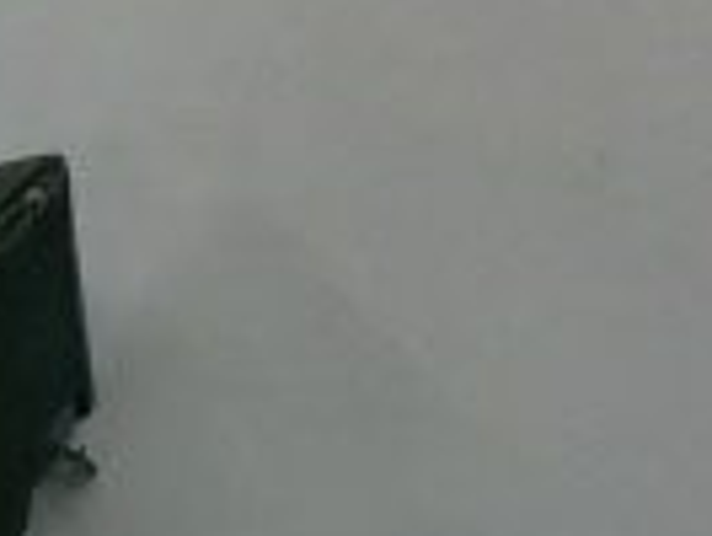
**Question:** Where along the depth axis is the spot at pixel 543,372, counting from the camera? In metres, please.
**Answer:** 0.107

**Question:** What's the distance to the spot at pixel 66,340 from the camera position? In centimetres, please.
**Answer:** 9.1

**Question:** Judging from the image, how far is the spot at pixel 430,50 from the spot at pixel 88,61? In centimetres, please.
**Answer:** 3.4

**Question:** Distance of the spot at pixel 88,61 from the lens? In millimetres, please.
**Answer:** 119

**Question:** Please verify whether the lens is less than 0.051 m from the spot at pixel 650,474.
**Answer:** Nope

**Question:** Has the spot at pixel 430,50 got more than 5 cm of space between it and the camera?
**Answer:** Yep

